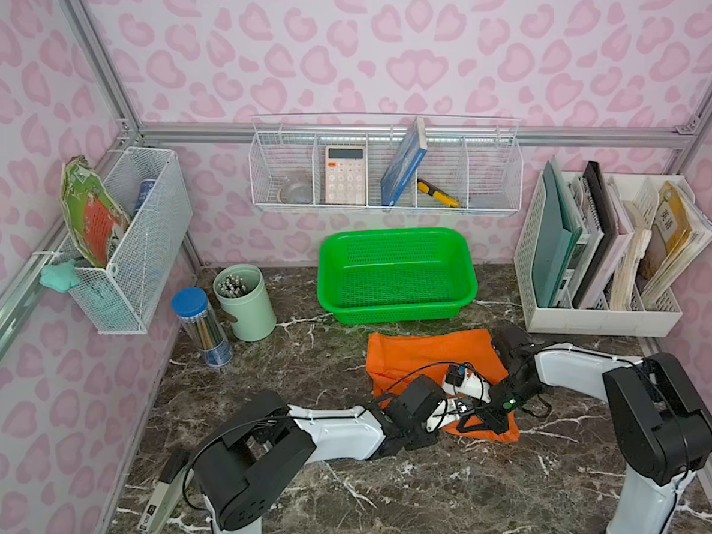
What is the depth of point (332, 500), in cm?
84.3
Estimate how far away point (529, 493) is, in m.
0.85
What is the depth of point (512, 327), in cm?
85.0
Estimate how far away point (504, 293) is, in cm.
116.4
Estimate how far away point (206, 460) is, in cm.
49.5
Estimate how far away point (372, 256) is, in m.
1.22
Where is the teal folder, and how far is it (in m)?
(558, 240), 0.882 m
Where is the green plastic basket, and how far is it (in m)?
(373, 275), 1.208 m
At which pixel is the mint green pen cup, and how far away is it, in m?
(242, 286), 0.954 m
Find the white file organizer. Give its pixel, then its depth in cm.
(571, 251), 88.3 cm
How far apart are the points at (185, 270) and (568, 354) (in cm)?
100.9
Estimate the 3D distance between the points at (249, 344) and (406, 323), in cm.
38.1
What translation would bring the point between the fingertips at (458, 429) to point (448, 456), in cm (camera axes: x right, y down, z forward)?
-2.1, 5.1, -1.4
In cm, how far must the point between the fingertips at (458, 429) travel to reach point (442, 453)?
5.7
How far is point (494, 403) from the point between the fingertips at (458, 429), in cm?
11.5
